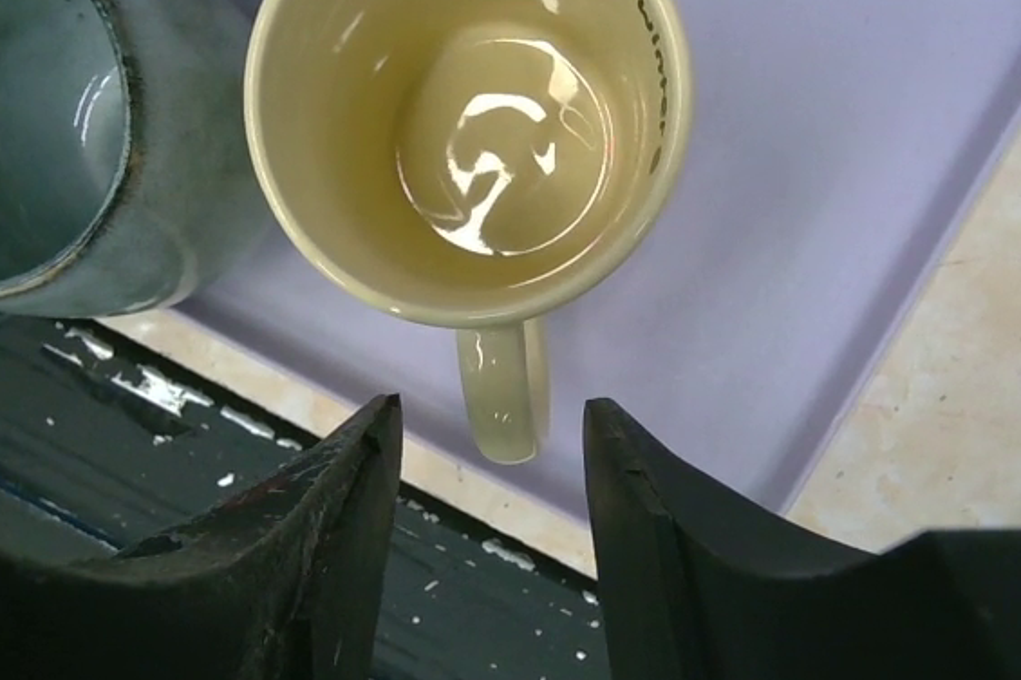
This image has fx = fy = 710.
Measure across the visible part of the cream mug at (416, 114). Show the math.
Physical size: about 7.7 cm
Endpoints: (255, 31), (644, 232)
Size in pixels = sqrt((644 - 255)^2 + (232 - 31)^2) = 438 px
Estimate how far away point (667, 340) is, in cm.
22.1
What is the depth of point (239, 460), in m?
0.24
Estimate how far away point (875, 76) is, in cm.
20.7
